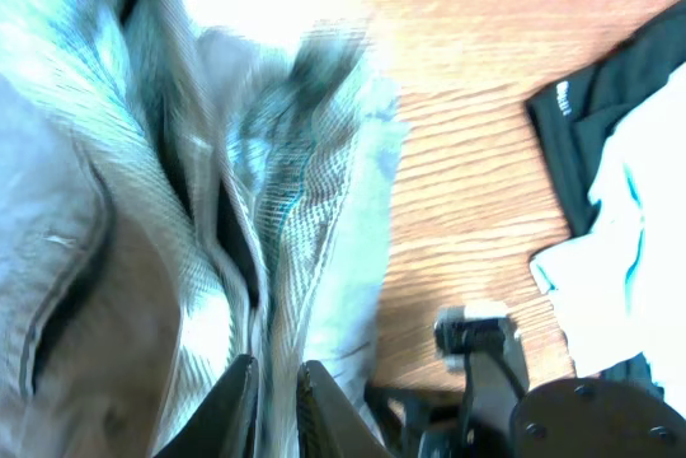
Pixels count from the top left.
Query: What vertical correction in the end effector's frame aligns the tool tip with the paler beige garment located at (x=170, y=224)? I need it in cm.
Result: 4.1 centimeters down
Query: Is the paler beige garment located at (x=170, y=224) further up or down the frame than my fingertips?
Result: up
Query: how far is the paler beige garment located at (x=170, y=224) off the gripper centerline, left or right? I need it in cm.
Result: 7.0 centimeters left
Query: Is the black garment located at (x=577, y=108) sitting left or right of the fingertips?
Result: right
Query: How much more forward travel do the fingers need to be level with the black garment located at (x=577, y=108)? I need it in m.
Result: about 0.309 meters
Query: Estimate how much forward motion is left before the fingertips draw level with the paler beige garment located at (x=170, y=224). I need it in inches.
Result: about 6.6 inches
